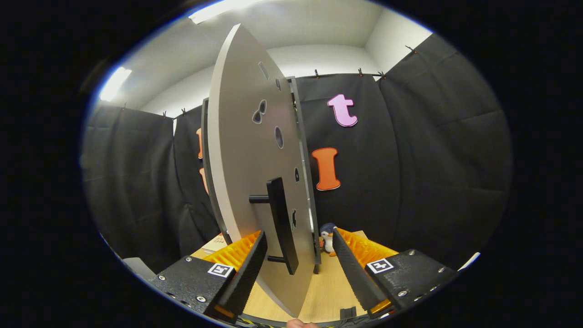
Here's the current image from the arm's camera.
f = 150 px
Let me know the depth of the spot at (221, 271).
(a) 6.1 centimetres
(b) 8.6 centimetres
(a)
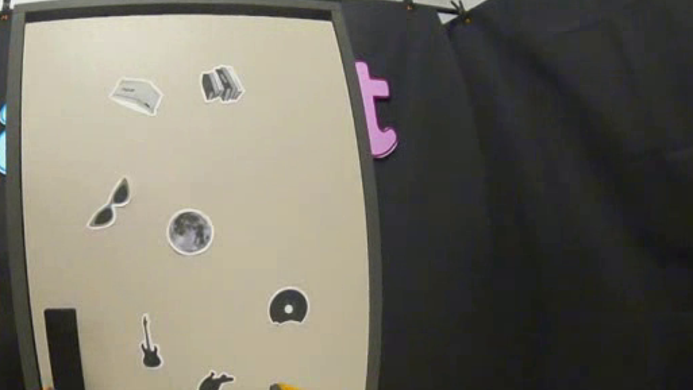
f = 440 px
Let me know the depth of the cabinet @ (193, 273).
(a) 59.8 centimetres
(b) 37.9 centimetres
(b)
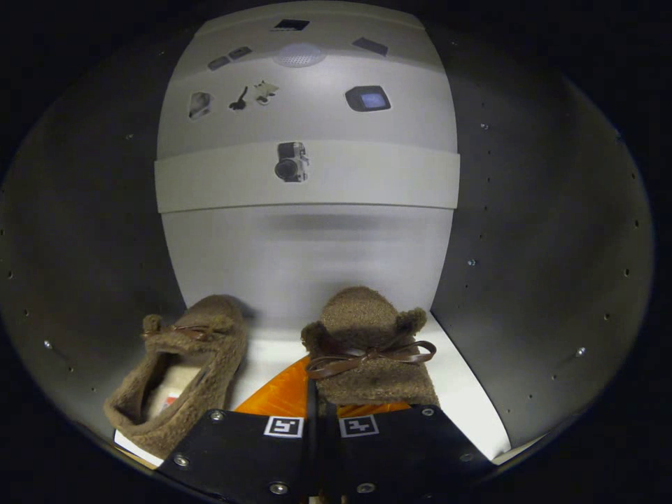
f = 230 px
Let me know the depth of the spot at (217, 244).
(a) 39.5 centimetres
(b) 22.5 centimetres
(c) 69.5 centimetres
(b)
